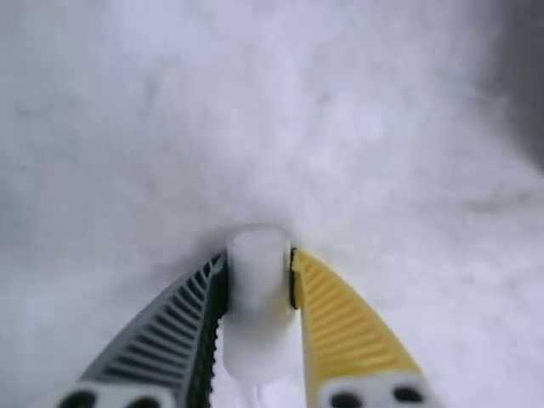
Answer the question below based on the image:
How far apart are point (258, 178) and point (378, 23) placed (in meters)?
0.059

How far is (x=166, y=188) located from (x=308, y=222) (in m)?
0.048

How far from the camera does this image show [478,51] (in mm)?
117

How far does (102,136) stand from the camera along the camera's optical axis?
12.1cm

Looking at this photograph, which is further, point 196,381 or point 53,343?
point 53,343

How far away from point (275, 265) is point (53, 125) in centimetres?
8.2

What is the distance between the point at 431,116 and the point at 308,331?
0.076 meters

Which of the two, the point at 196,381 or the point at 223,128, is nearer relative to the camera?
the point at 196,381

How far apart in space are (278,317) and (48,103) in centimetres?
9.8

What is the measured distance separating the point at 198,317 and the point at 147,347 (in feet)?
0.051

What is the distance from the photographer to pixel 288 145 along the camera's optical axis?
0.123m

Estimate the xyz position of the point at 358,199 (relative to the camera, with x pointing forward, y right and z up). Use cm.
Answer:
(12.7, 2.8, 0.2)

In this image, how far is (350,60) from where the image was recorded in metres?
0.117

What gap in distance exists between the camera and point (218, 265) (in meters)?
0.122

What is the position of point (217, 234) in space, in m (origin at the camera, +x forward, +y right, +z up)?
(0.129, -0.019, -0.010)

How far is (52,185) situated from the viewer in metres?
0.124

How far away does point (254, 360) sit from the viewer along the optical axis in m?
0.125

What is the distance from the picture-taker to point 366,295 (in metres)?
0.135

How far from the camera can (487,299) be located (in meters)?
0.136

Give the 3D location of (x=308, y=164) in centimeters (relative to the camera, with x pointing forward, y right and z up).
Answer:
(12.4, 1.1, 1.3)
